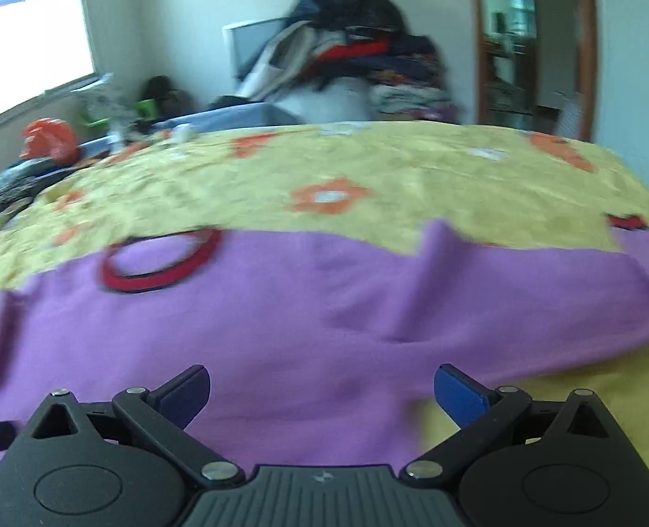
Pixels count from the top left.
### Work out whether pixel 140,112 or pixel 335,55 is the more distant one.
Pixel 140,112

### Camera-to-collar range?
13.3 inches

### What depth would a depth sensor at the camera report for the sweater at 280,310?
10.4 inches

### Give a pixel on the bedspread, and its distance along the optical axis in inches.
373,174, 18.1 inches

